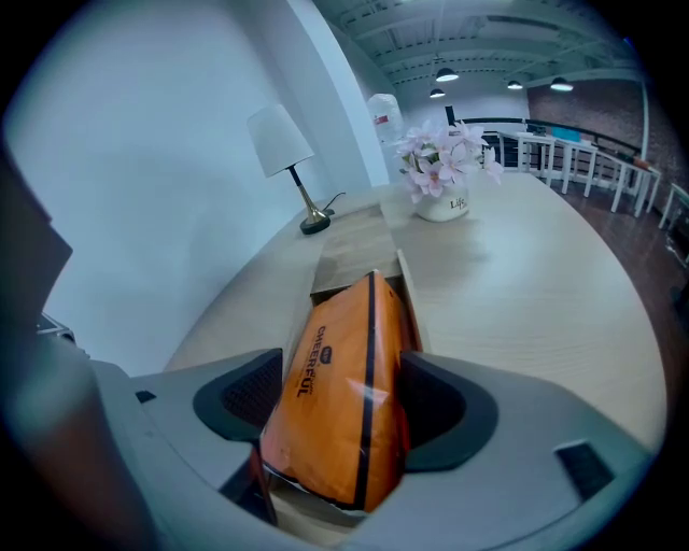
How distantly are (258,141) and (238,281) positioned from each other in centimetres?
42.6

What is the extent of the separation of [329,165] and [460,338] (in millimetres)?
1110

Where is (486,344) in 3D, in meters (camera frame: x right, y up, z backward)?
(0.159, -0.078, -0.138)

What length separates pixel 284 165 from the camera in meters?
0.379

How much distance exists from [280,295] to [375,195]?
0.488 metres

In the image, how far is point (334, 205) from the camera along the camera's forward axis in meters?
0.649

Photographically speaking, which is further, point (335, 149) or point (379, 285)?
point (335, 149)

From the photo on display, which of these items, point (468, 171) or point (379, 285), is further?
point (468, 171)

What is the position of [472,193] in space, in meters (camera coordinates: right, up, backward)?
(0.364, 0.230, -0.360)

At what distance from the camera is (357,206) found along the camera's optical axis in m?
0.546

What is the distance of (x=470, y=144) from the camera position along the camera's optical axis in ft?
0.621

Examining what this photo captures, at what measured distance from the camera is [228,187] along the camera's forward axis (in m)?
0.479

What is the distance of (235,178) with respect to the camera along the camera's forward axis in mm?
495

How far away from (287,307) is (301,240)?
0.270 m

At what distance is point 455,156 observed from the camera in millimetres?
189

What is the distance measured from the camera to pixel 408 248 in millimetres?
299

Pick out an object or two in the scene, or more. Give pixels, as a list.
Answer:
- orange tissue pack (339, 399)

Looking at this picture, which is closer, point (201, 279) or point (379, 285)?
point (379, 285)
